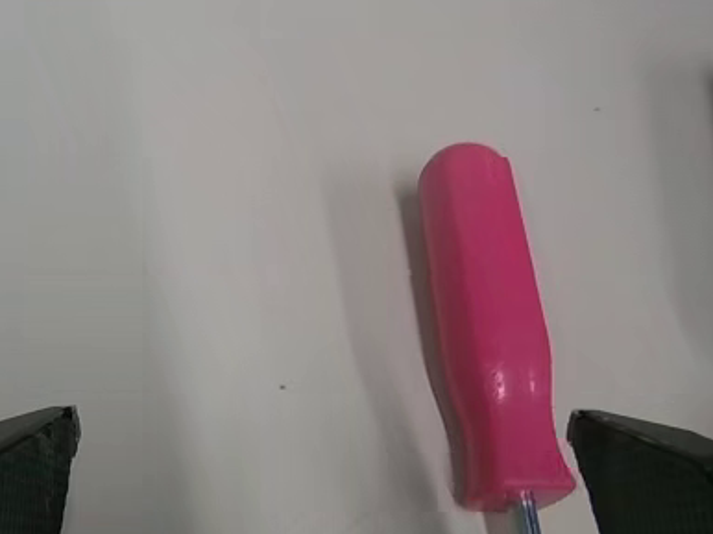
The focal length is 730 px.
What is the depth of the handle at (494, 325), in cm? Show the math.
True span: about 2.1 cm
Edges: (440, 333), (542, 318)
Span in pixels = sqrt((542 - 440)^2 + (333 - 318)^2) = 103 px
Depth = focal length * true span / span in pixels = 730 * 2.1 / 103 = 14.9 cm
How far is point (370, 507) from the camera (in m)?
0.140
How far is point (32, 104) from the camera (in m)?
0.173
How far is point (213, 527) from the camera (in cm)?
13.2
